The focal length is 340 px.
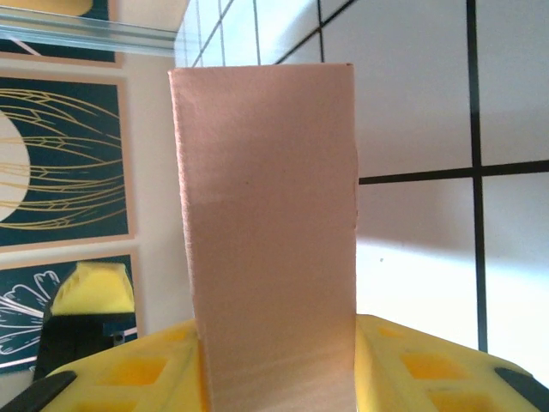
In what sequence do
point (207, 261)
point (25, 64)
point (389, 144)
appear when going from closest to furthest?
point (207, 261)
point (389, 144)
point (25, 64)

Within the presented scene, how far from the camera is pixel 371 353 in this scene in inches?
2.84

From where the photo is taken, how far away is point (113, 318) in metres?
0.273

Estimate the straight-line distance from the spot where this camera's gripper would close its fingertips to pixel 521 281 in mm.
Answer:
90

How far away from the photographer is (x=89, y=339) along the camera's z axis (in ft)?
0.869

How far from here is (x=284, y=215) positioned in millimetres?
77

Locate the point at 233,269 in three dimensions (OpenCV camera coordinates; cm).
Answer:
(-0.9, 1.3, 7.7)

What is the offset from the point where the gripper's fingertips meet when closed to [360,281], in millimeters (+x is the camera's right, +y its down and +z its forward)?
(49, 9, 108)

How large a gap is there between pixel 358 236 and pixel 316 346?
0.121m

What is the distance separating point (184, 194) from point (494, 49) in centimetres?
12.3

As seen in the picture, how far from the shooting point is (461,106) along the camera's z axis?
13.4cm

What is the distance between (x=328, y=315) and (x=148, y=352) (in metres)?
0.042

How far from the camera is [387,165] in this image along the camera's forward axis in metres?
0.173

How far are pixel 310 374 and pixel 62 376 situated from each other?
5.6 centimetres

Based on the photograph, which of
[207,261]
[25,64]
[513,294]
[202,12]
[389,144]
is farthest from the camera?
[25,64]

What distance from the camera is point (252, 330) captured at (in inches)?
3.19

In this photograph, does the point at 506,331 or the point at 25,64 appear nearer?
the point at 506,331

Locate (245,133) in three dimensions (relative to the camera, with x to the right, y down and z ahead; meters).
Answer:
(-0.006, -0.016, 0.072)

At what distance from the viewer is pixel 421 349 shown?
0.070m

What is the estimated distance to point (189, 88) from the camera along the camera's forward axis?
68mm

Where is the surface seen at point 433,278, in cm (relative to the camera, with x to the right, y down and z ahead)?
(7.3, 3.1, 15.3)

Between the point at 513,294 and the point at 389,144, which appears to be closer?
the point at 513,294

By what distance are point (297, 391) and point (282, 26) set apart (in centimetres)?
25.6

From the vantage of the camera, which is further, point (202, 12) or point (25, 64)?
point (25, 64)

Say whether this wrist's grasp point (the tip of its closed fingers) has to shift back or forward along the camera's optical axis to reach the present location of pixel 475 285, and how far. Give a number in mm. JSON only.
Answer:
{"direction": "forward", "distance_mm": 42}

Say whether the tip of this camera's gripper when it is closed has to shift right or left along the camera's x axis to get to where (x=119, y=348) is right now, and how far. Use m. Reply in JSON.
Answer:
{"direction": "left", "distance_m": 0.036}

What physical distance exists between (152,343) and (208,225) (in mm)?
29
